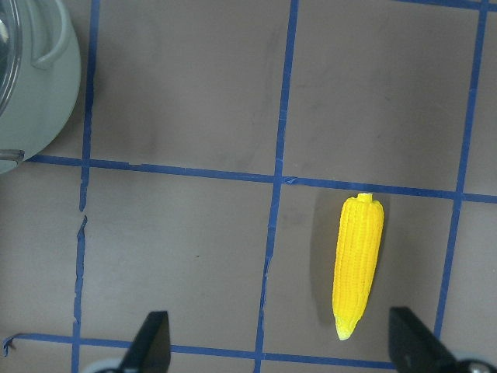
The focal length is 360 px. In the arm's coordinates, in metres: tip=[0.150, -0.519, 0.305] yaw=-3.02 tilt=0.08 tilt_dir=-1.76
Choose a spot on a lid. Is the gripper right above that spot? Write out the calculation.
Lid: pixel (9, 15)
Where the gripper would land: (256, 225)
Offset right in the image ≈ -0.212 m
Offset up in the image ≈ 0.208 m
Image right, in the arm's axes = (cos(yaw), sin(yaw)) = (cos(-3.02), sin(-3.02)) = (-0.993, -0.121)
Image up, in the arm's axes = (-sin(yaw), cos(yaw)) = (0.121, -0.993)
Move = offset right * image right + offset up * image up = -0.212 * (-0.993, -0.121) + 0.208 * (0.121, -0.993) = (0.236, -0.181) m
Target = tip + move = (0.150, -0.519) + (0.236, -0.181) = (0.386, -0.700) m
Distance to move = sqrt(0.236^2 + (-0.181)^2) = 0.297 m
Lined up (within 0.02 m)? 0.297 >= 0.02, so no
